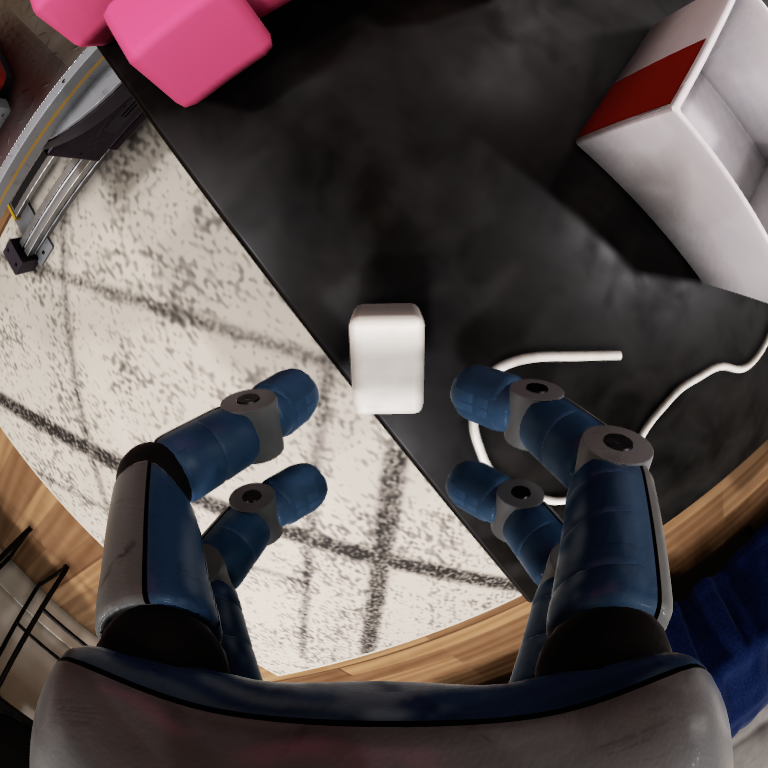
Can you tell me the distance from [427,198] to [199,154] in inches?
4.05

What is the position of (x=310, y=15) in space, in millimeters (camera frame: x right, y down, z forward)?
(-32, -160, 115)

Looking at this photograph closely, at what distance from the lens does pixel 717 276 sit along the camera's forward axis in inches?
5.37

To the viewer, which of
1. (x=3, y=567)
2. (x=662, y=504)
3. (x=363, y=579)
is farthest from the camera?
(x=3, y=567)

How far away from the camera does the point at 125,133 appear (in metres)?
0.45

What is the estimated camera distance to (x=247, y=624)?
0.95m

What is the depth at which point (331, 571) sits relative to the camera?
0.84m

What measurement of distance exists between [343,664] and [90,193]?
142.1cm

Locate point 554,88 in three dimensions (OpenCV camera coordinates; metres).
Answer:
(0.075, -0.130, 0.126)

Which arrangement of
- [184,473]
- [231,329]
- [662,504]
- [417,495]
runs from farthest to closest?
[417,495], [231,329], [662,504], [184,473]

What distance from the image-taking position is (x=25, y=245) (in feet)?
1.70

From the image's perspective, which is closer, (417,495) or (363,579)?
(417,495)

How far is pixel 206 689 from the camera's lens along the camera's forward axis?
28 millimetres

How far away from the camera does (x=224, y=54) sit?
93mm

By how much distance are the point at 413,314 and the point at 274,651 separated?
1284 mm

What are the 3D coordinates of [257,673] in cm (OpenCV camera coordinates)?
(-2.8, 6.4, 6.7)

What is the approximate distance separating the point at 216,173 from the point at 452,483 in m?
0.16

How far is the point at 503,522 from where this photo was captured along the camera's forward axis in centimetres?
11.8

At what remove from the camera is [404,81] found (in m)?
0.13

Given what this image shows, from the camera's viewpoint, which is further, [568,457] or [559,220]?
[559,220]

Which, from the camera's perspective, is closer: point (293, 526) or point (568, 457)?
point (568, 457)

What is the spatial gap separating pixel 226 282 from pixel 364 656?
1.11m

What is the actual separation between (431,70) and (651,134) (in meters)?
0.09
